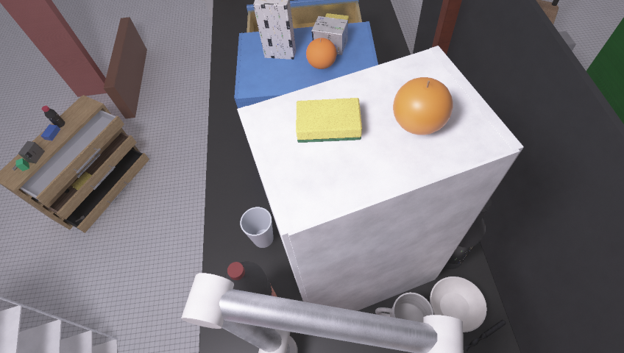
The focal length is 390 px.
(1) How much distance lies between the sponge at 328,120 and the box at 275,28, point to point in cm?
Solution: The actual distance between the sponge at 328,120 and the box at 275,28 is close to 56.0 cm.
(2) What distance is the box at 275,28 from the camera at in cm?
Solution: The box at 275,28 has a depth from the camera of 99.1 cm.
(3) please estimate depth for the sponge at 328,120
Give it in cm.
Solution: The z-distance from the camera to the sponge at 328,120 is 53.4 cm.
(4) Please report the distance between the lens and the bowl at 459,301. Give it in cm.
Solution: The image puts the bowl at 459,301 at a depth of 95.6 cm.
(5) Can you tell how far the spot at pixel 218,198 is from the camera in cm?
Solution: The spot at pixel 218,198 is at a depth of 116.6 cm.
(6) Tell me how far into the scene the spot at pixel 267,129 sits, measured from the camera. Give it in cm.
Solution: From the lens, the spot at pixel 267,129 is about 56.6 cm away.
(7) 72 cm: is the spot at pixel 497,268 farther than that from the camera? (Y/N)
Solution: Y
